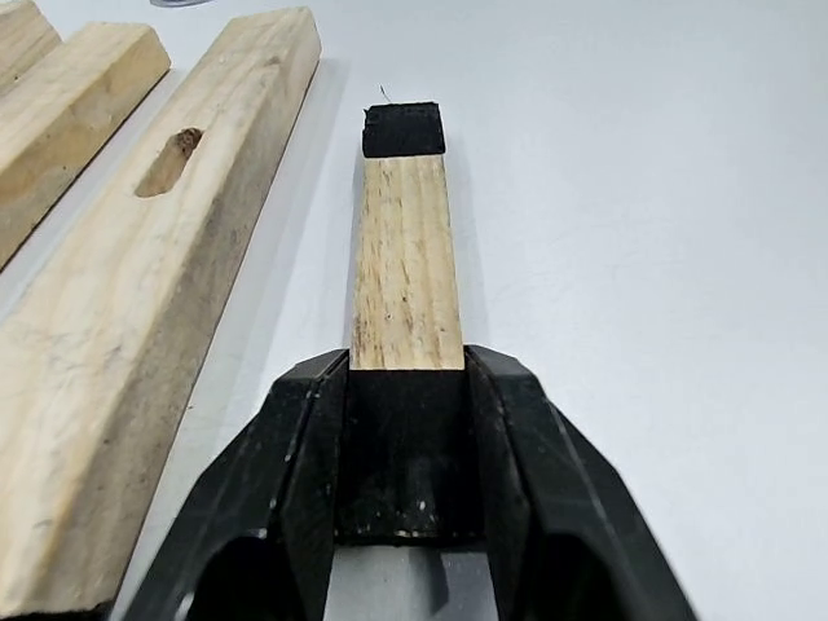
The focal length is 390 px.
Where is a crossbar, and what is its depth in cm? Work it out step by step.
Position in the image: (401, 250)
Edges: (360, 236), (450, 236)
Apparent span = 450 − 360 = 90 px
Actual span ≈ 2.7 cm
Depth = focal length × actual span / apparent span = 390 × 2.7 / 90 = 11.7 cm
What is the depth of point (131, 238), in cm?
10.5
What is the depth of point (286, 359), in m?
0.114
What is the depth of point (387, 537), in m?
0.079
